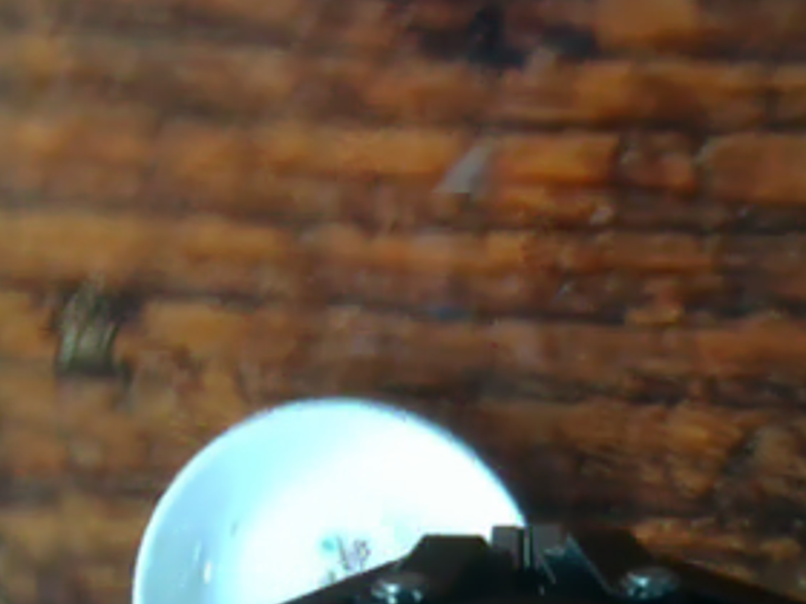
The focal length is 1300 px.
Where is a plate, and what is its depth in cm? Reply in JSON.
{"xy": [303, 501], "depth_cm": 33.4}
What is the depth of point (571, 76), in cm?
31.9
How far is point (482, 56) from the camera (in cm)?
31.9
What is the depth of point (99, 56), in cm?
32.3
